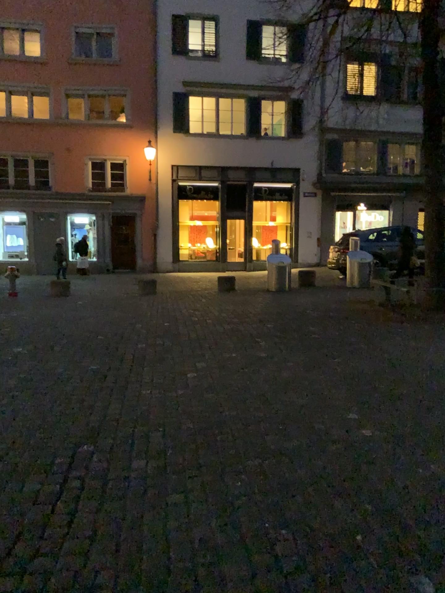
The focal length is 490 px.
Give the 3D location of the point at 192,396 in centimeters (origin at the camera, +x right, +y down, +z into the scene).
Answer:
(-23, 83, 385)

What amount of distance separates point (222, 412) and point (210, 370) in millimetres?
1052

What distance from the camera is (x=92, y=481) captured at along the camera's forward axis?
2.54 meters

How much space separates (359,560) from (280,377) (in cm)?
241

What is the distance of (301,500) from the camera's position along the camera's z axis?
2.33 m

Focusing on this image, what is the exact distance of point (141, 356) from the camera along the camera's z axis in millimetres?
4973

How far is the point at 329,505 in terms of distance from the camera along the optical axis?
2.30m

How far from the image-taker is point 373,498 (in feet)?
7.72

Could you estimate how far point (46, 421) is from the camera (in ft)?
10.9

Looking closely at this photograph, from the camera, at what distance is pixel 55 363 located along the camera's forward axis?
4.72 metres

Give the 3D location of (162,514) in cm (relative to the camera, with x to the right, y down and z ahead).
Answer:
(-27, 102, 224)

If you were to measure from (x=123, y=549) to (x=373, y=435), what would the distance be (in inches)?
68.4

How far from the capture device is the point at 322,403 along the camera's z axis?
3.66 m

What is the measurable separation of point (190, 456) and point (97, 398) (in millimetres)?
1262

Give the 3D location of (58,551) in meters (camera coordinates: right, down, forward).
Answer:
(-0.66, 1.06, 1.98)

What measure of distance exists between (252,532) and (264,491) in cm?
34

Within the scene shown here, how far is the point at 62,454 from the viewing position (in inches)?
112
